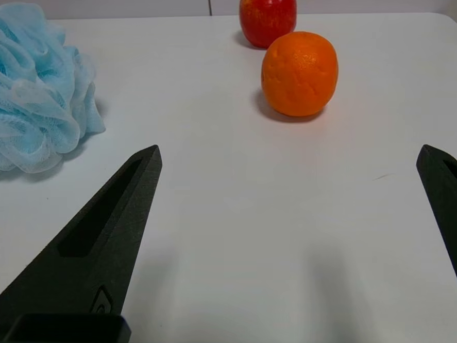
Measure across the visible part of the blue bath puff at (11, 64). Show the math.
Physical span ≈ 13.6 cm
Edge pixels: (7, 4), (18, 169)
Apparent span = sqrt((18 - 7)^2 + (169 - 4)^2) = 165 px
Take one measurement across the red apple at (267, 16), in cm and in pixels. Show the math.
Physical span ≈ 7.7 cm
Edge pixels: (239, 21), (296, 12)
Apparent span = sqrt((296 - 239)^2 + (21 - 12)^2) = 58 px
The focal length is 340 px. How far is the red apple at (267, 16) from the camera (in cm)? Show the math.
Distance from the camera = focal length * physical span / apparent span = 340 * 7.7 / 58 = 45.1 cm
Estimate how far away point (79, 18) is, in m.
0.594
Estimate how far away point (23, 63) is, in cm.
24.9
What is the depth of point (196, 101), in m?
0.368
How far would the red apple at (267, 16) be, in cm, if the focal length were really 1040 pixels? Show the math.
Distance from the camera = focal length * physical span / apparent span = 1040 * 7.7 / 58 = 138.1 cm
